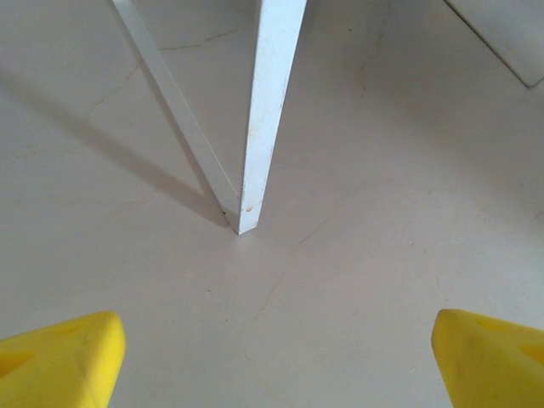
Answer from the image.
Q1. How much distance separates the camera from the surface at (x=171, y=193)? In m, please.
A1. 0.191

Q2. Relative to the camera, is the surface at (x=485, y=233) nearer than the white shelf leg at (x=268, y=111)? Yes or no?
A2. no

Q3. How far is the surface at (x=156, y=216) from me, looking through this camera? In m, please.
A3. 0.184

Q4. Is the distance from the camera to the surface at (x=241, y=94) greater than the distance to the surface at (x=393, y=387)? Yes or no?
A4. yes

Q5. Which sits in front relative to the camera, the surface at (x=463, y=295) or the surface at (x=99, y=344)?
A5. surface at (x=99, y=344)

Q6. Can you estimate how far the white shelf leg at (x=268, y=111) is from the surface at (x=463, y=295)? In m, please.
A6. 0.169

